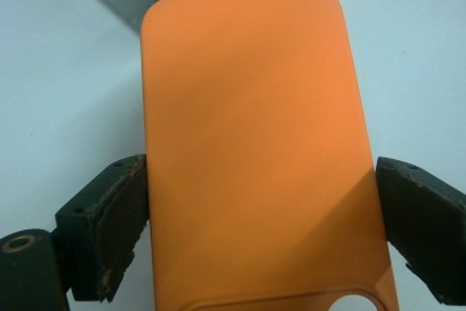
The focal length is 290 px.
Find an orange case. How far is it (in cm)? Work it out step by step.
Location: (268, 240)
Endpoints: (148, 160), (368, 148)
Size in pixels = √((368 - 148)² + (160 - 148)²) = 220 px
True size ≈ 6.6 cm
Depth = focal length · true size / size in pixels = 290 · 6.6 / 220 = 8.7 cm
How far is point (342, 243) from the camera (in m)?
0.080
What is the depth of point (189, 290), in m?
0.078
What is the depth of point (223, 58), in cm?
9.1
